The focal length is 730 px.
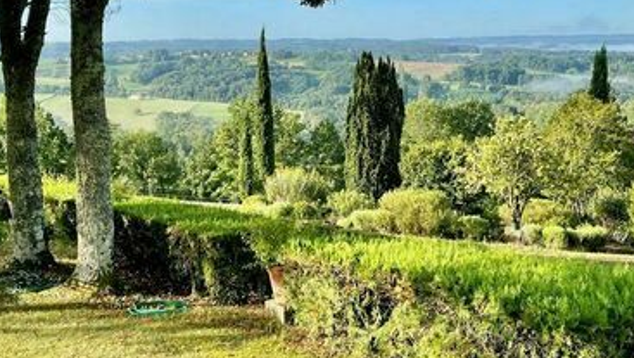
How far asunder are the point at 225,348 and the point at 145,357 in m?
0.69

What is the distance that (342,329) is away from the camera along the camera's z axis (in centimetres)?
639

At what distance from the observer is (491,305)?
4796 mm

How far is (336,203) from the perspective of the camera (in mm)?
22467

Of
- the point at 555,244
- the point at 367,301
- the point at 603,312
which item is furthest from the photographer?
the point at 555,244

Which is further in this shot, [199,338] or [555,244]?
[555,244]

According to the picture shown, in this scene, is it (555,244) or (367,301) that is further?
(555,244)

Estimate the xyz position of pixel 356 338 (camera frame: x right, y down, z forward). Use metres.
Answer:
(0.34, 1.33, 6.19)

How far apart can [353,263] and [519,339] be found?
5.74 feet

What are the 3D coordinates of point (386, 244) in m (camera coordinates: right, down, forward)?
(0.61, 0.57, 6.36)

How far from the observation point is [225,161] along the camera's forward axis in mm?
42941

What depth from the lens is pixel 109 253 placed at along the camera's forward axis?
9000 mm

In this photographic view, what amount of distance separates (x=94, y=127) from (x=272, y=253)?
2749 millimetres

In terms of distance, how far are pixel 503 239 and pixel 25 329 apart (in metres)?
13.1

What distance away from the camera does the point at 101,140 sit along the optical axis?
8.77 metres

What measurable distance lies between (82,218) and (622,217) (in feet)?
56.0

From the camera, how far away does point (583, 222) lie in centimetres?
2063

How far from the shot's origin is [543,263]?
5.63 m

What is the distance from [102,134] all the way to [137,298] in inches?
77.0

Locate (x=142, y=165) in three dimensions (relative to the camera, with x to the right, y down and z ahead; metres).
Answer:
(-10.95, -0.93, 46.88)

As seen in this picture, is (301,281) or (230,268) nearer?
(301,281)

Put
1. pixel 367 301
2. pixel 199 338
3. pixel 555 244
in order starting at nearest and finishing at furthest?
pixel 367 301 < pixel 199 338 < pixel 555 244

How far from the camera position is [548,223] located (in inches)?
715
